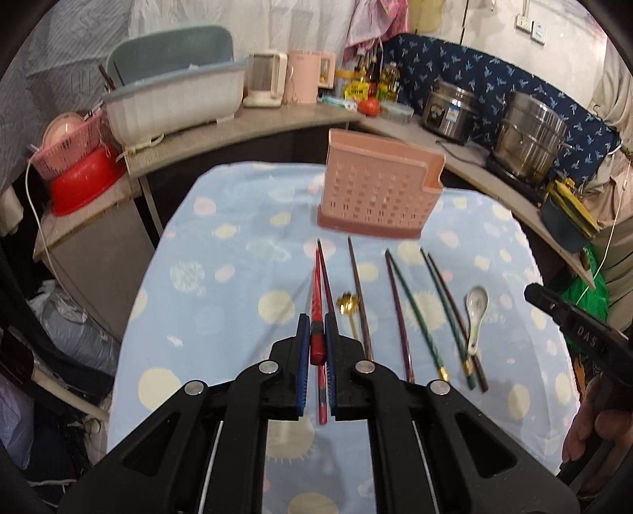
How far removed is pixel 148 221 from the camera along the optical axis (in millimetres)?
536

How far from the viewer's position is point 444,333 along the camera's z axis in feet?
0.933

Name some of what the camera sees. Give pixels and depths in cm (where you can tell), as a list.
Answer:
- spotted blue cloth [222,276]: 31.0 cm
- red chopstick [316,300]

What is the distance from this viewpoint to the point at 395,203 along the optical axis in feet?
1.140

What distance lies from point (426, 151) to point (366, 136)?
0.100 metres

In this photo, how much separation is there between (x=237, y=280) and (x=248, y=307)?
4.5cm

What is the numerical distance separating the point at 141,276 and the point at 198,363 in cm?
53.2

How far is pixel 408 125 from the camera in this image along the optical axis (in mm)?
930

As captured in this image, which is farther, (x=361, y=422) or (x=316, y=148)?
(x=316, y=148)

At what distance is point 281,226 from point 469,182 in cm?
63.9

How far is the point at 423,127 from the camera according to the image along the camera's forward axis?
37.30 inches

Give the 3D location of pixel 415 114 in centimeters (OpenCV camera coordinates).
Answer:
(58.4, -83.9, 117.9)

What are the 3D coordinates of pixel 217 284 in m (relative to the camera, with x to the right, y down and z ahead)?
(-0.132, 0.036, 0.303)

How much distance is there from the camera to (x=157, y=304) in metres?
0.261

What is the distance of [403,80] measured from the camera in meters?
1.102

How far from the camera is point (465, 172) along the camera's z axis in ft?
2.116

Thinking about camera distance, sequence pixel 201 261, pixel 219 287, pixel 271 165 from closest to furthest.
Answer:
pixel 219 287 → pixel 201 261 → pixel 271 165

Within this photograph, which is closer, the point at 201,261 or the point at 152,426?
the point at 152,426
